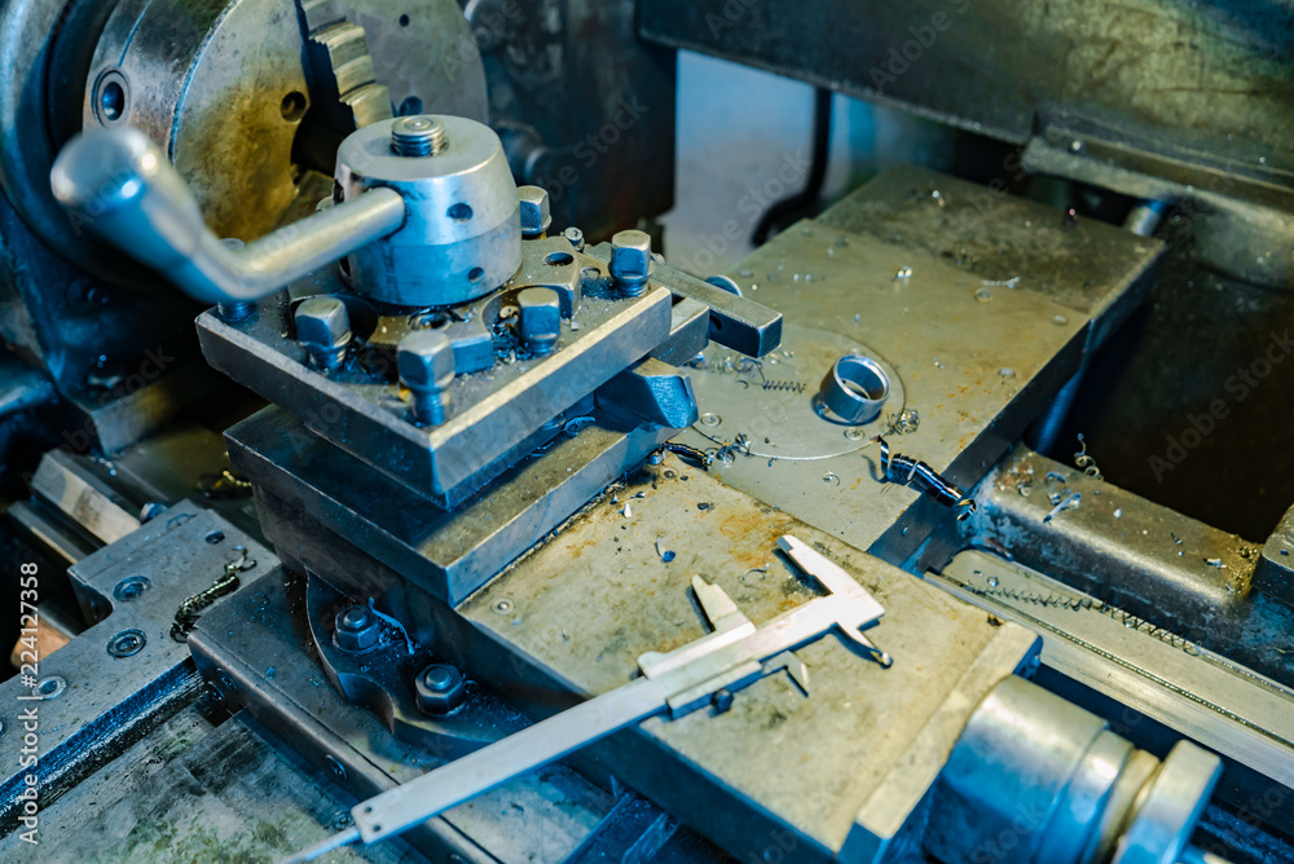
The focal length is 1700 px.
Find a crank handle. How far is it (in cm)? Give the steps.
Location: (180, 233)
Edge pixels: (51, 184), (395, 230)
Size in the image = √((395 - 51)² + (230 - 184)²) = 347 px
Physical size ≈ 13.0 cm
Distance = focal length × physical size / size in the image = 1700 × 13.0 / 347 = 63.7 cm
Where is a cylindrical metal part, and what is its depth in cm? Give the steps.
Location: (438, 216)
Edge pixels: (401, 118), (466, 302)
Size in the image = √((466 - 401)² + (302 - 118)²) = 195 px
Physical size ≈ 8.6 cm
Distance = focal length × physical size / size in the image = 1700 × 8.6 / 195 = 75.0 cm
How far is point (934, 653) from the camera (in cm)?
74.5
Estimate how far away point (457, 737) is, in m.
0.784
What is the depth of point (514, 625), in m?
0.763
